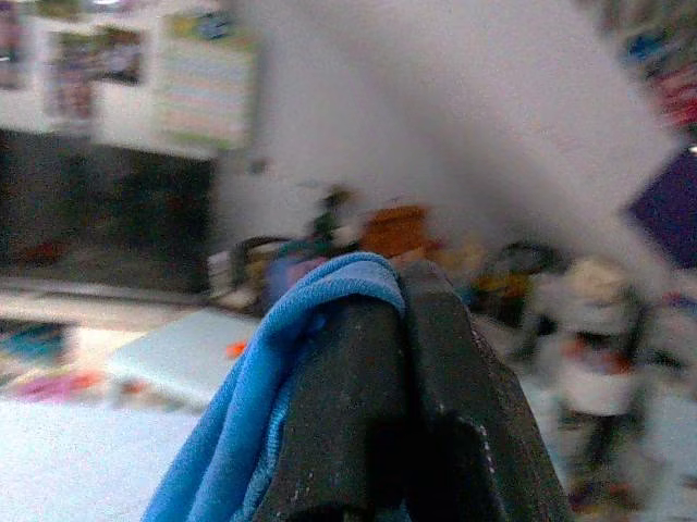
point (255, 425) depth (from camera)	2.7 inches
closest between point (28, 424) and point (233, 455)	point (233, 455)
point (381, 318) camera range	2.7 inches
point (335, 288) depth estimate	2.8 inches
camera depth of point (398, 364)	2.4 inches
